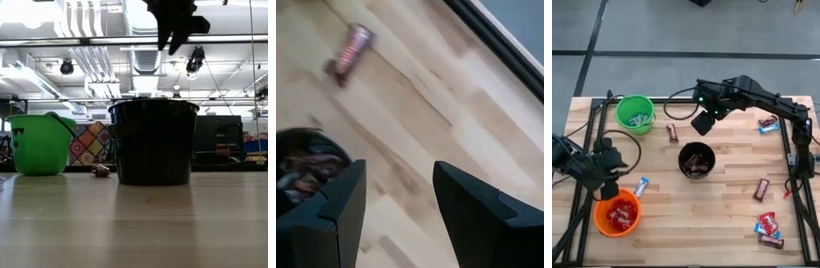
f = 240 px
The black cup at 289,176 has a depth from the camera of 343 millimeters.
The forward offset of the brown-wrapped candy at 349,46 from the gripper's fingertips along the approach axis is 279 millimeters.
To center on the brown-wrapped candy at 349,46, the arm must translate left.
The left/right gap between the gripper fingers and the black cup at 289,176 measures 145 millimeters to the left.
